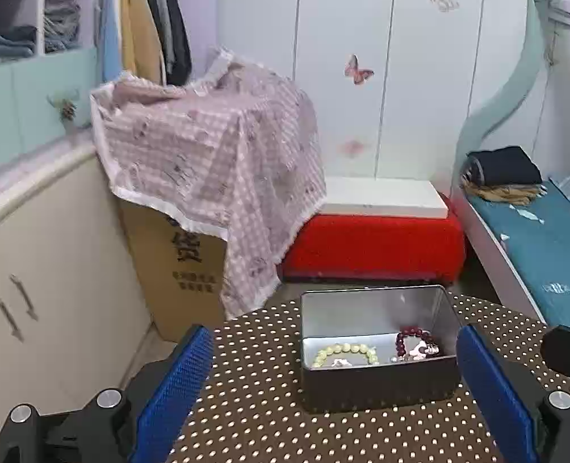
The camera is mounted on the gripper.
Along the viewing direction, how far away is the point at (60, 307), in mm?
768 mm
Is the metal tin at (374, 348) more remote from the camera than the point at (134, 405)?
yes
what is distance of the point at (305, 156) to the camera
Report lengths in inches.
52.4 in
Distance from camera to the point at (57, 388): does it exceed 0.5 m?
yes
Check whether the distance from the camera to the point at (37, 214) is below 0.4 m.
no
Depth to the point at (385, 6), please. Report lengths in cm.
123.1 cm
